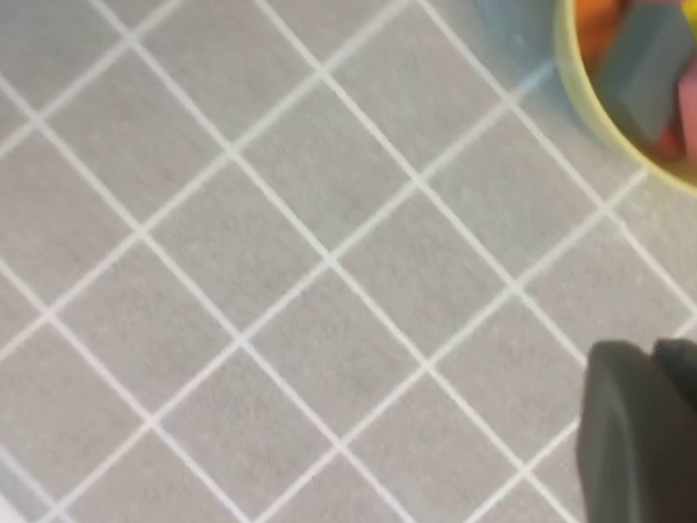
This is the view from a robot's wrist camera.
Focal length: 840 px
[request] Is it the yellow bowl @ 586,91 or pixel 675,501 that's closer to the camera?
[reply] Pixel 675,501
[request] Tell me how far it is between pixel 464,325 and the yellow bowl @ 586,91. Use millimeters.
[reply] Approximately 88 mm
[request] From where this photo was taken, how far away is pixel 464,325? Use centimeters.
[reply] Approximately 28.7 cm
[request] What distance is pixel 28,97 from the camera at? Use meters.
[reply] Approximately 0.272 m
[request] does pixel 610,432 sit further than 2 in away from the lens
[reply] Yes
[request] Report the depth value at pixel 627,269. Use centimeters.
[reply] Approximately 29.1 cm
